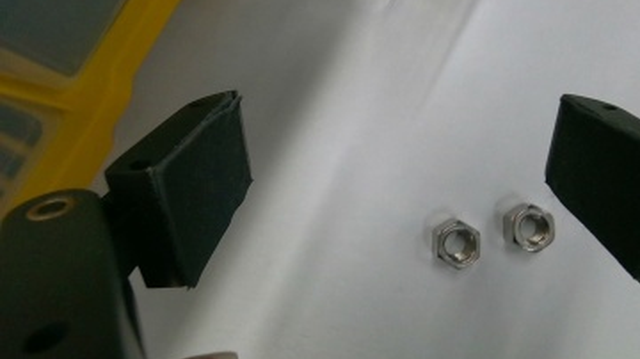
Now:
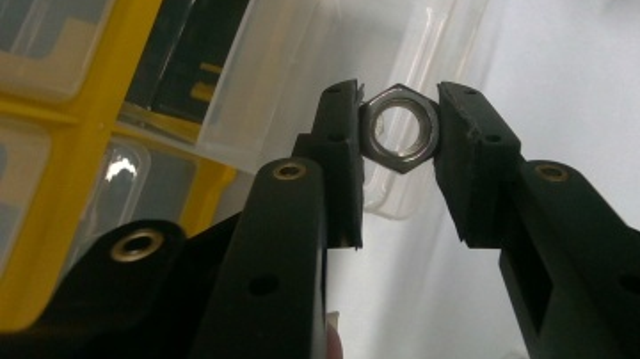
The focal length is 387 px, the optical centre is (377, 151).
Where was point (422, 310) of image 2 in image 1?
[420, 132]
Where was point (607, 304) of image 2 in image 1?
on the gripper
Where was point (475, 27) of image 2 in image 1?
out of view
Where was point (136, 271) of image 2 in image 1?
on the gripper
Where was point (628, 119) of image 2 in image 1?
out of view
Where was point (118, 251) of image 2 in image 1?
on the gripper
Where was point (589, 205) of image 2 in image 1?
on the gripper
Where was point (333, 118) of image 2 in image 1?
on the gripper
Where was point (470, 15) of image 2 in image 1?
out of view
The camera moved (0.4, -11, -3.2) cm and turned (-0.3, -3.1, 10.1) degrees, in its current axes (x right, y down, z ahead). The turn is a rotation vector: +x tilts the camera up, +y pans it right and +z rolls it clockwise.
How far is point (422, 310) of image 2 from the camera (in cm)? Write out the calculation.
Match in image 1: (420, 132)
Lens distortion: small
Without the rotation = (420, 132) rotated by (0.3, 3.1, -10.1) degrees = (437, 121)
Disparity in y = 121 - 310 = -189 px
Pixels from centre = 121 - 151 = -30 px
Depth = (focal length * move down - pixels from centre * move ahead) / disparity = (387 * (-11) - (-30) * (-3.2)) / (-189) = (-4257 - 96) / (-189) = -4353 / (-189) = 23.0 cm
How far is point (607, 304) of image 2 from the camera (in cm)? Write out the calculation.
Match in image 1: it moves with the camera, so can't triangulate
Depth: about 5.1 cm
